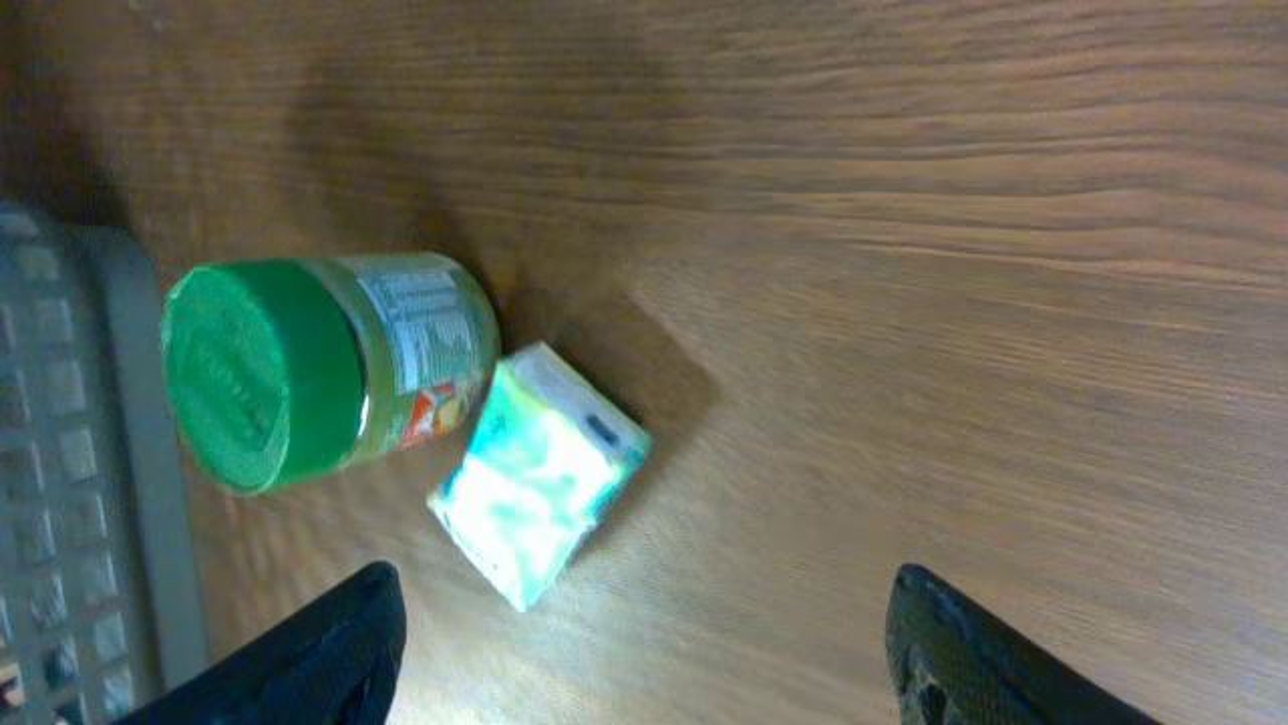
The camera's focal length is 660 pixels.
Width of the teal packet please.
Answer: I'd put it at 1.8in.
the jar how wide
Answer: I'd say 2.4in.
